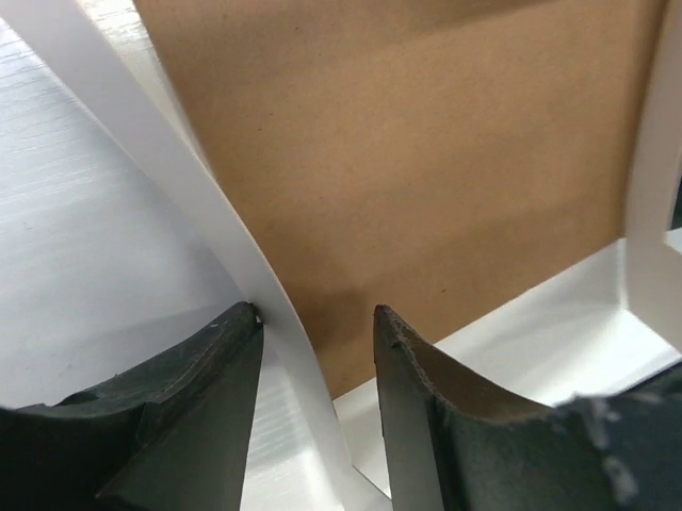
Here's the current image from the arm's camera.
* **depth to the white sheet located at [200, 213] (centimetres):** 13.4
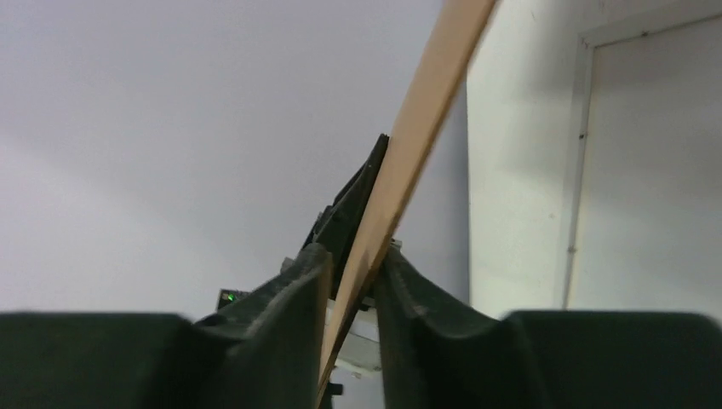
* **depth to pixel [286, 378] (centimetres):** 6.8
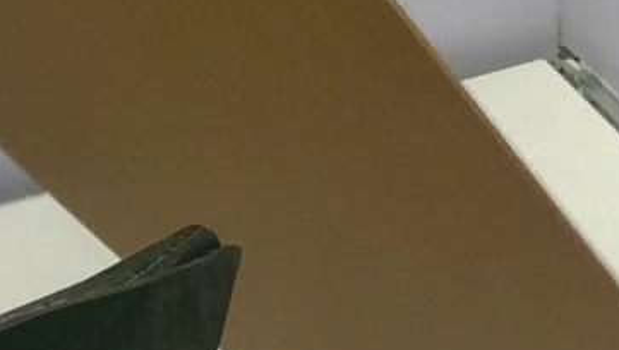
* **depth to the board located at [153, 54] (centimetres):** 28.3
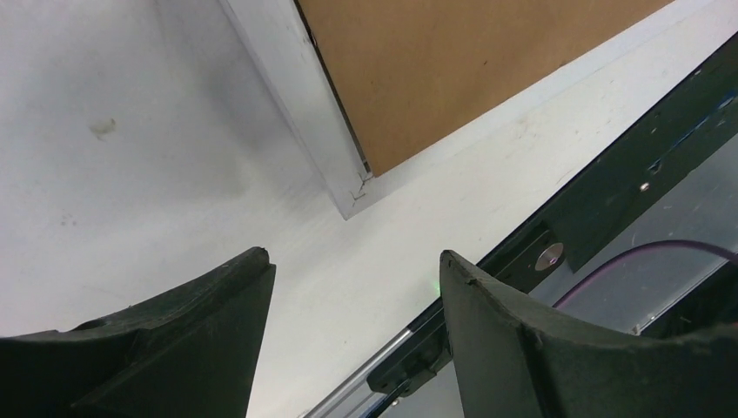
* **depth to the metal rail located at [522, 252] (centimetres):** 30.1
